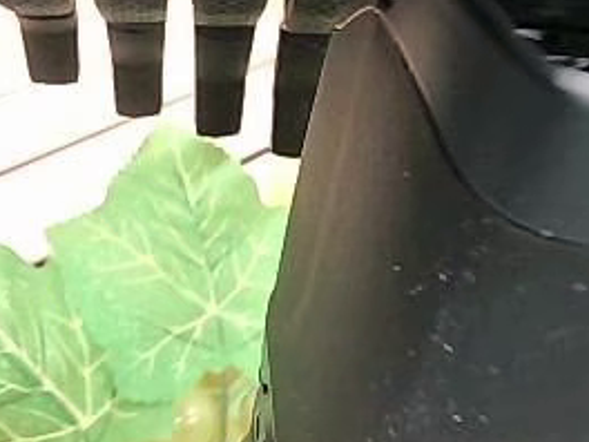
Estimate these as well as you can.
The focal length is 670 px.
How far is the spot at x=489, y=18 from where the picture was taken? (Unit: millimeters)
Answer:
59 millimeters
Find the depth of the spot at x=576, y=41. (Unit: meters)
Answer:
0.065 meters
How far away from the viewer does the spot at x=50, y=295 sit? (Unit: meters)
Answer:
0.167 meters
